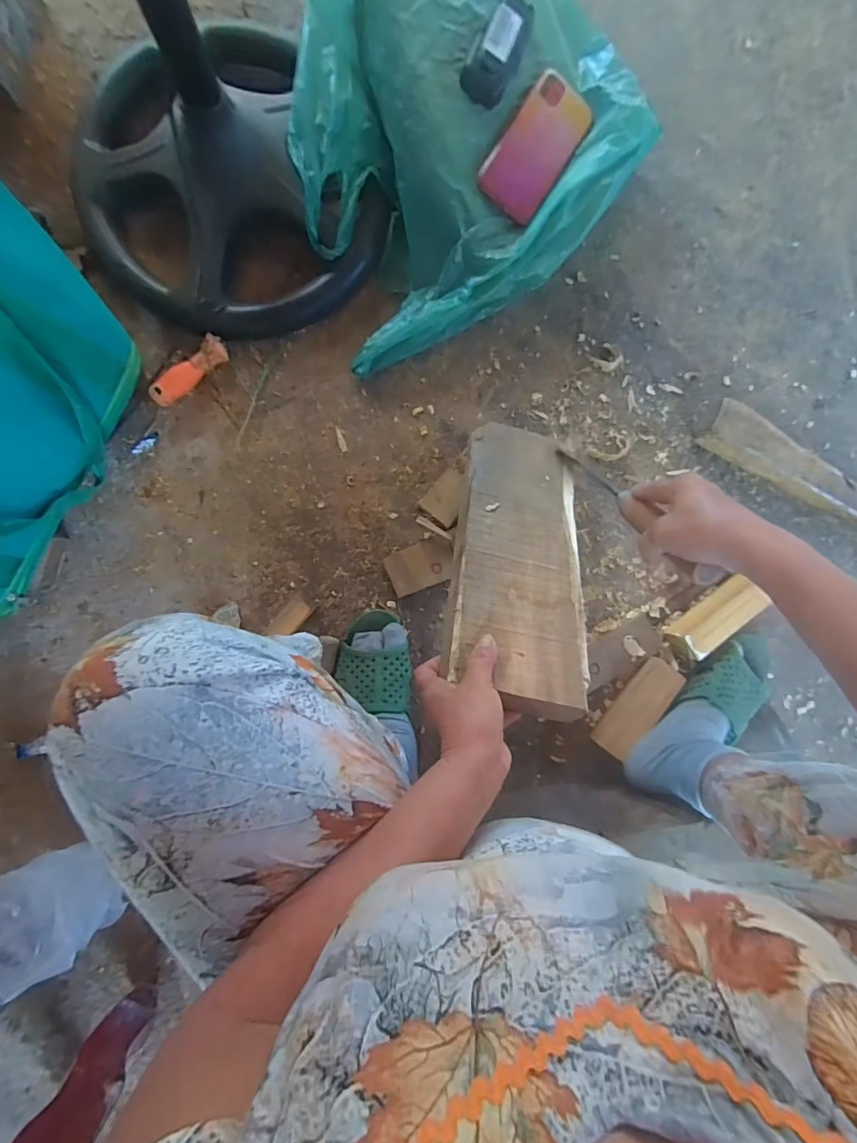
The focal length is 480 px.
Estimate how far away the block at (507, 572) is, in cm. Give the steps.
Edge pixels: (530, 431), (511, 708)
Actual size parallel to the image plane ~ 29.2 cm
Apparent size = sqrt((530 - 511)**2 + (708 - 431)**2) = 278 px
Depth = focal length * actual size / apparent size = 480 * 29.2 / 278 = 50.4 cm
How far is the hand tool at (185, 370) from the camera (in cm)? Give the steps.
Edge pixels: (154, 402), (223, 343)
Actual size parallel to the image plane ~ 11.2 cm
Apparent size = sqrt((223 - 154)**2 + (402 - 343)**2) = 91 px
Depth = focal length * actual size / apparent size = 480 * 11.2 / 91 = 59.1 cm
